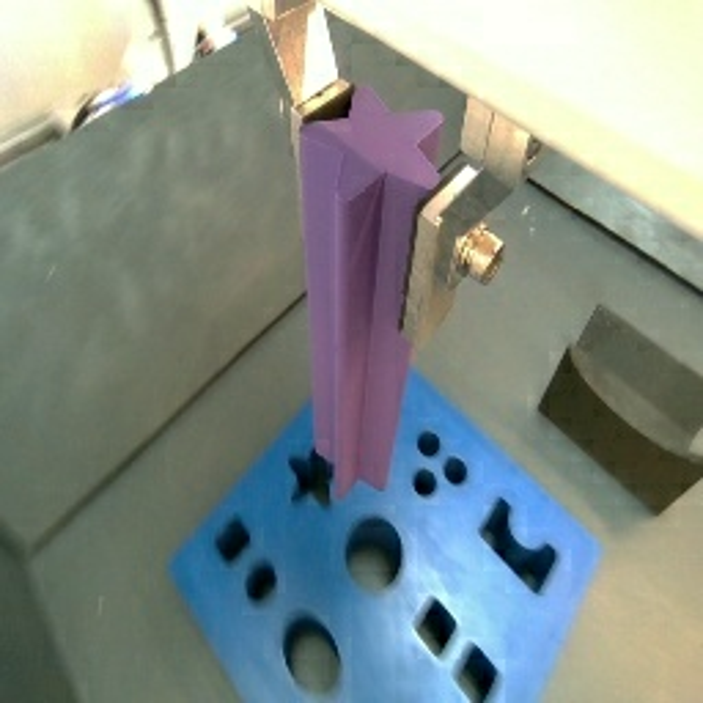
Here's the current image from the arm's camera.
### Report the depth value at the spot at [193, 451]. In millimetres, please. No need to be exact.
410 mm.

### Tell me which of the blue board near [457, 536] and the spot at [212, 424] is more distant from the lens.
The spot at [212, 424] is more distant.

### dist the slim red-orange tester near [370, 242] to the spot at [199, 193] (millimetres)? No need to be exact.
This photo doesn't show any slim red-orange tester.

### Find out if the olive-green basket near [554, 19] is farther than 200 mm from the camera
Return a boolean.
I can't find the olive-green basket in this picture.

